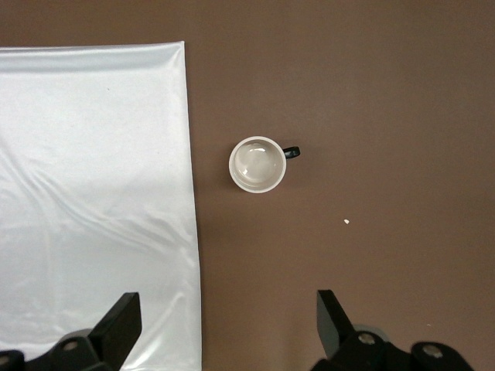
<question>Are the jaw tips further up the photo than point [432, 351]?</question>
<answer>yes</answer>
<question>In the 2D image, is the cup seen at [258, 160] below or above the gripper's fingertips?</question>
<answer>above</answer>
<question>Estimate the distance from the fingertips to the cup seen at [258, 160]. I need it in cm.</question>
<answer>43.2 centimeters</answer>
